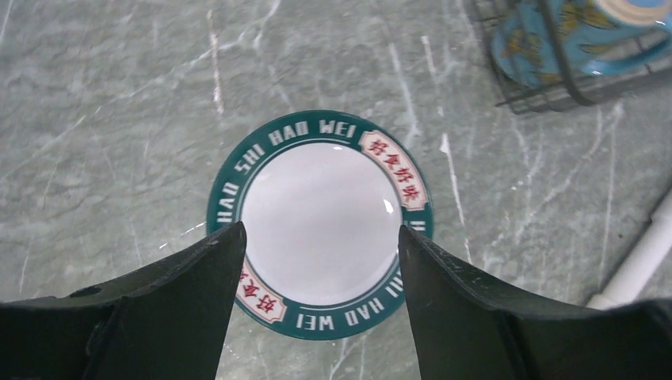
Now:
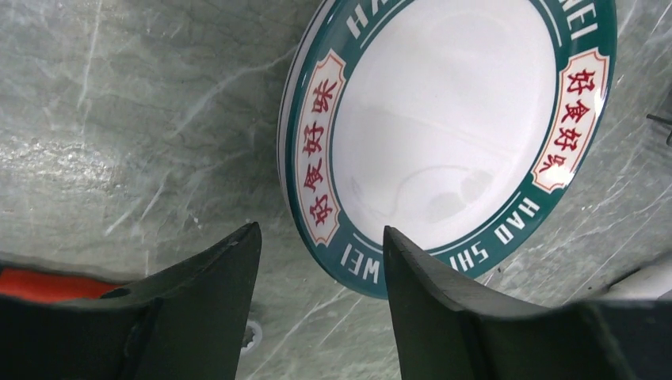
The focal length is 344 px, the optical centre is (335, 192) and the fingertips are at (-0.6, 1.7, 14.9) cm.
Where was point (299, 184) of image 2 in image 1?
[241, 297]
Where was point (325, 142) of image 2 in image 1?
[248, 271]
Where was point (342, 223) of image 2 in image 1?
[288, 304]
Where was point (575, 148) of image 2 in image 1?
[413, 176]
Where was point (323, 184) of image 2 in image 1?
[261, 290]
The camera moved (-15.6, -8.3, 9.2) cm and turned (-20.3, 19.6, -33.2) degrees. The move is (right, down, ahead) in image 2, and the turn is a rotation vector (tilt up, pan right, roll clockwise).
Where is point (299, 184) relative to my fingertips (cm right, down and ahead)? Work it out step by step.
Same point in image 1: (241, 297)
Lens distortion: small
Corrected for the turn = (241, 297) rotated by (20.3, -19.6, 33.2) degrees = (88, 67)
Shift in x = 88 - 299 = -211 px
Pixels from centre = 88 - 335 = -247 px
Depth = (focal length × move right - pixels from centre × move ahead) / shift = (344 × (-15.6) - (-247) × 9.2) / (-211) = (-5366.4 - (-2272.4)) / (-211) = -3094 / (-211) = 14.7 cm
Right of the camera = (x - centre x) × depth / focal length = (299 - 335) × 14.7 / 344 = -1.5 cm
Down from the camera = (y - centre y) × depth / focal length = (184 - 192) × 14.7 / 344 = -0.3 cm
From the fingertips = (right, down, depth) - fingertips = (-1.5, -0.3, 14.7) - (-0.6, 1.7, 14.9) = (-0.9, -2.0, -0.2) cm
Between the fingers? maybe
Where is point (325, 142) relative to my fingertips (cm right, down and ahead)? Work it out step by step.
Same point in image 1: (248, 271)
Lens distortion: small
Corrected for the turn = (248, 271) rotated by (20.3, -19.6, 33.2) degrees = (110, 46)
Shift in x = 110 - 325 = -215 px
Pixels from centre = 110 - 335 = -225 px
Depth = (focal length × move right - pixels from centre × move ahead) / shift = (344 × (-15.6) - (-225) × 9.2) / (-215) = (-5366.4 - (-2070)) / (-215) = -3296.4 / (-215) = 15.3 cm
Right of the camera = (x - centre x) × depth / focal length = (325 - 335) × 15.3 / 344 = -0.4 cm
Down from the camera = (y - centre y) × depth / focal length = (142 - 192) × 15.3 / 344 = -2.2 cm
From the fingertips = (right, down, depth) - fingertips = (-0.4, -2.2, 15.3) - (-0.6, 1.7, 14.9) = (0.2, -3.9, 0.4) cm
Between the fingers? no
